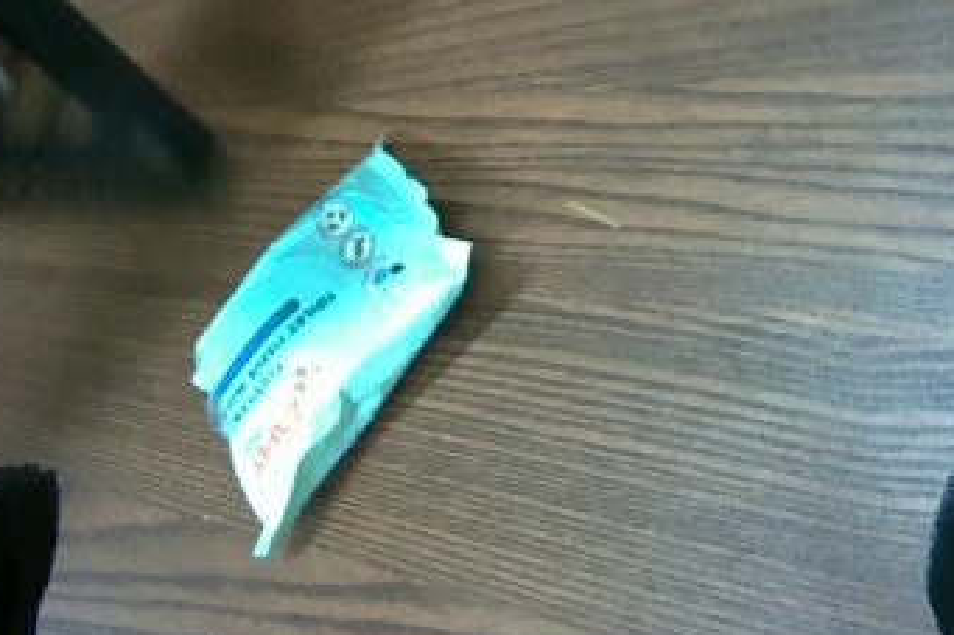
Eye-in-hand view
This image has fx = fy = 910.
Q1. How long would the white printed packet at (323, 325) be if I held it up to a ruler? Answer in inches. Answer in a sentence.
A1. The object referred to as the white printed packet at (323, 325) is roughly 4.2 inches long.

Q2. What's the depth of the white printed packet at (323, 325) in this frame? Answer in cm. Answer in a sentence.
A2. The distance between the lens and the white printed packet at (323, 325) is 29.0 centimeters.

